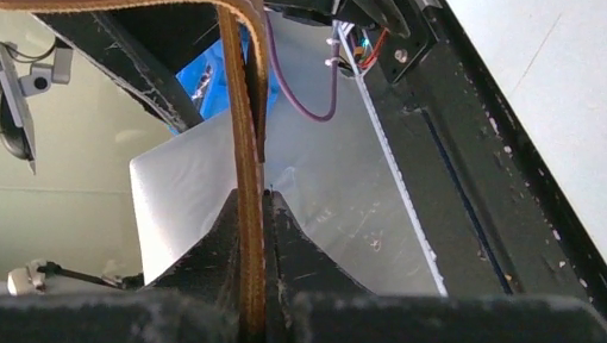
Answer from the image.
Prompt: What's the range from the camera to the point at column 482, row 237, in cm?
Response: roughly 44.5 cm

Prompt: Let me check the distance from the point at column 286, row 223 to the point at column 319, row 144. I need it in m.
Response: roughly 0.569 m

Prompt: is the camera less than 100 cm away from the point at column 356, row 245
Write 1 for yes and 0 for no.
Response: 1

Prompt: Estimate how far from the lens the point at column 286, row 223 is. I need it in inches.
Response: roughly 4.4 in

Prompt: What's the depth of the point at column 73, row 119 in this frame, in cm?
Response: roughly 145.7 cm

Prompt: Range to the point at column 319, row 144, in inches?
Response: roughly 26.7 in

